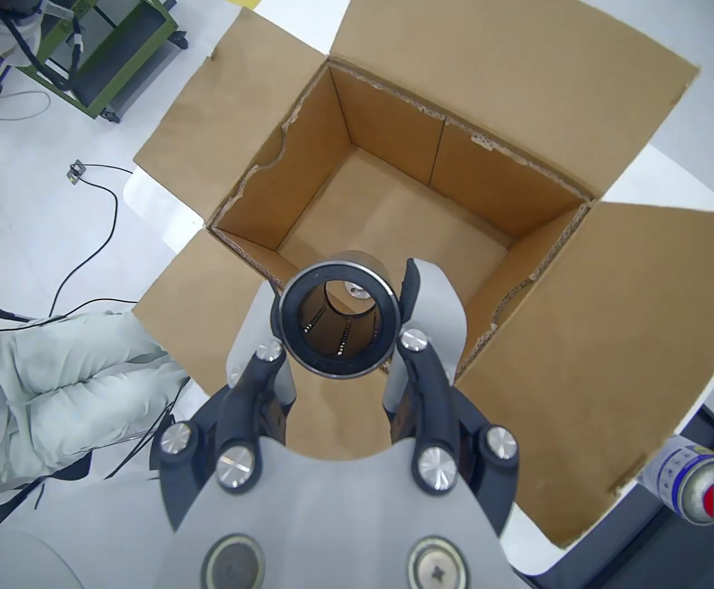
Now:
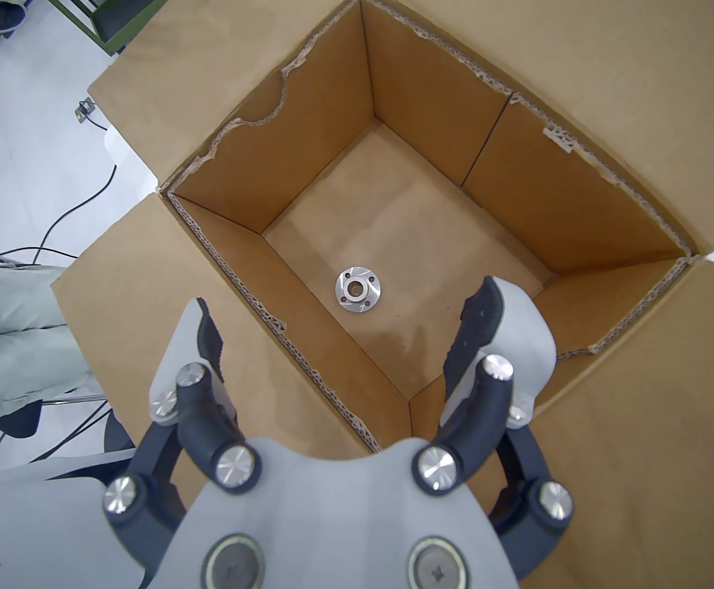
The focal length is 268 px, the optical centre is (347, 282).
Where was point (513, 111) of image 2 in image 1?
[449, 129]
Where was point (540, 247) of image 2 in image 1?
[498, 220]
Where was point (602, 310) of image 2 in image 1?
[538, 252]
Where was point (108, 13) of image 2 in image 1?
[84, 80]
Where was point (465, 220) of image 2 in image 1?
[437, 210]
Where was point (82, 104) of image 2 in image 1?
[73, 166]
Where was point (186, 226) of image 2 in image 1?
[231, 249]
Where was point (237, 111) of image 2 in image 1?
[255, 160]
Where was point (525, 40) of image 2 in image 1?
[447, 81]
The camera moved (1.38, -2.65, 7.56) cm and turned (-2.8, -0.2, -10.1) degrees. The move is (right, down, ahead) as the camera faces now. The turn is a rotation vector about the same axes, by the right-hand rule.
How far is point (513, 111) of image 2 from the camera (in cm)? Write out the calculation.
Same point in image 1: (449, 129)
Lens distortion: too large to triangulate
Estimated depth ≈ 17.4 cm
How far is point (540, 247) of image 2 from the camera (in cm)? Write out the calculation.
Same point in image 1: (498, 220)
Lens distortion: too large to triangulate
Estimated depth ≈ 27.0 cm
